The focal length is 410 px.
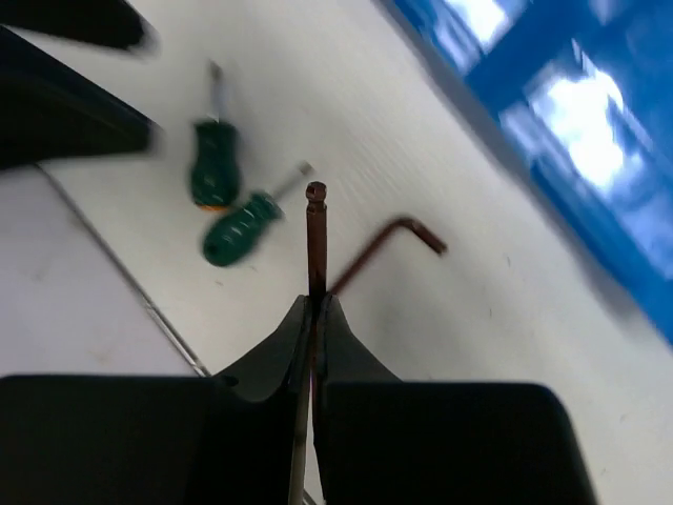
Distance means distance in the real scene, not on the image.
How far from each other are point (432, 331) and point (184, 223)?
205 millimetres

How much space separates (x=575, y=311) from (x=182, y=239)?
28.3 centimetres

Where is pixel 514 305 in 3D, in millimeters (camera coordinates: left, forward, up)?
(-112, 258, -29)

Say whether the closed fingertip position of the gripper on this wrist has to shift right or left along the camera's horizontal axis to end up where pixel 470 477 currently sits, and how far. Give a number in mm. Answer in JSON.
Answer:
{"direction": "right", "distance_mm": 16}

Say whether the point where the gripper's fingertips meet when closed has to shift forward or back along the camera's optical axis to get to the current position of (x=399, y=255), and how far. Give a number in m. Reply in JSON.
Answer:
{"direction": "forward", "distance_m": 0.124}

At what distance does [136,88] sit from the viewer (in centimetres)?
30.7

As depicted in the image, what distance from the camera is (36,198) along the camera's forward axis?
1.199ft

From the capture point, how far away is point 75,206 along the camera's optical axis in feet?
1.167

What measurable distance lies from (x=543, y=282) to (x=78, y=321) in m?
0.396

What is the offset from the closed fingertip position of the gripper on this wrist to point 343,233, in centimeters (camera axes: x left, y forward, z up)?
(-1.1, 13.3, 3.4)

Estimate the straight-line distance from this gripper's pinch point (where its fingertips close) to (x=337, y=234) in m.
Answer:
0.139

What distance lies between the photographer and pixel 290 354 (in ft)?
0.297

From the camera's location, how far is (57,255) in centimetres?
37.3

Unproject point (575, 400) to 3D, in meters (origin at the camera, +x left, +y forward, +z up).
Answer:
(-0.152, 0.260, -0.090)

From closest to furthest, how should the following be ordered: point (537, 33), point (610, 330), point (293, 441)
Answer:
point (293, 441), point (537, 33), point (610, 330)

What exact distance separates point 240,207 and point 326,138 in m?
0.074

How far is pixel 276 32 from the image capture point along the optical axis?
26.4cm

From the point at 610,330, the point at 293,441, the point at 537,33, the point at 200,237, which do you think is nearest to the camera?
the point at 293,441

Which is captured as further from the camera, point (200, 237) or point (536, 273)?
point (200, 237)

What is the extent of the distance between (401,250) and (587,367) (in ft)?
0.445

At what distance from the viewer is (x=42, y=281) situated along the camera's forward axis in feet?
1.273

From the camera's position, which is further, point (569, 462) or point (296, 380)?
point (296, 380)

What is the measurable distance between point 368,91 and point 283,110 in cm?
5.9

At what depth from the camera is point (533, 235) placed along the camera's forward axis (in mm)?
245

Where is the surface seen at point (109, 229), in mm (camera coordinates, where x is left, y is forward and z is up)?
(194, 349, 25)

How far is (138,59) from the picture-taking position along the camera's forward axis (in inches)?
11.82

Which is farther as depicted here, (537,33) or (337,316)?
(537,33)
